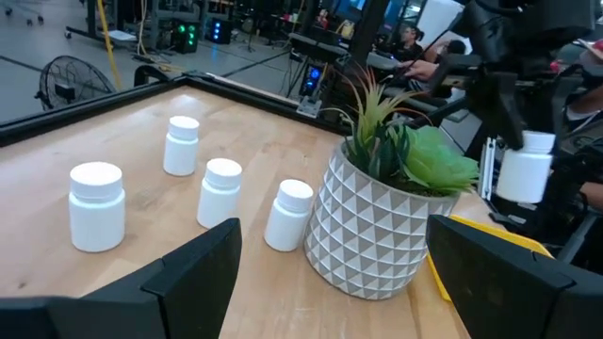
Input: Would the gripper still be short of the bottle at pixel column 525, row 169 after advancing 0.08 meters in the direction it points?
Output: Yes
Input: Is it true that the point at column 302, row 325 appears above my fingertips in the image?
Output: No.
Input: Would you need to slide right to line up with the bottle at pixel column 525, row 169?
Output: Yes
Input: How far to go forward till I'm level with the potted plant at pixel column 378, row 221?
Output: Approximately 137 millimeters.
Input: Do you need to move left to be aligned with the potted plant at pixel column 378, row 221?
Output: No
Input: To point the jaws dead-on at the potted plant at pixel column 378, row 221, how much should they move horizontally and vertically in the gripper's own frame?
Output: Right by 54 millimeters, down by 74 millimeters.
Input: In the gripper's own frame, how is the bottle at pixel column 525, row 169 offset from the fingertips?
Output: Right by 214 millimeters, down by 46 millimeters, forward by 194 millimeters.
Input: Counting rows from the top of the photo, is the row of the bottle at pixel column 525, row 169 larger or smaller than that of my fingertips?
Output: Smaller.
